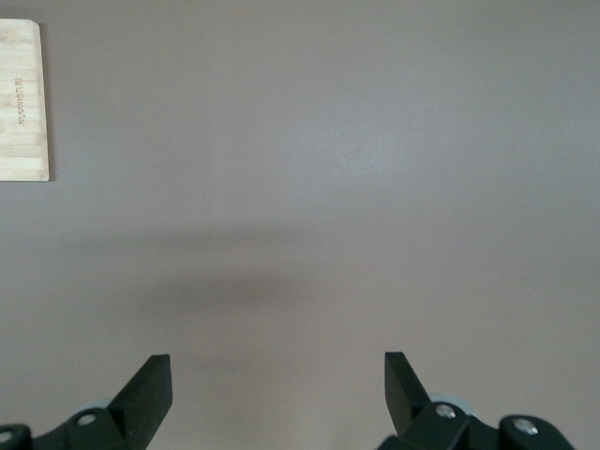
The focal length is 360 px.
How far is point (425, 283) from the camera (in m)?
0.604
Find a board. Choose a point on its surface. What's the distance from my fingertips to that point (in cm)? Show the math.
Where the fingertips would meet: at (278, 358), depth ≈ 16.4 cm
Board: at (23, 98), depth ≈ 54.8 cm
Forward = object depth − fingertip depth = 54.8 − 16.4 = 38.4 cm
Right of the fingertips ≈ -41.4 cm
Down from the fingertips ≈ -25.4 cm
Straight-line distance = √(forward² + right² + down²) = √(38.4² + (-41.4)² + (-25.4)²) = 61.9 cm
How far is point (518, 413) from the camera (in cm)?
63.1
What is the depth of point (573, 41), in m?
0.563
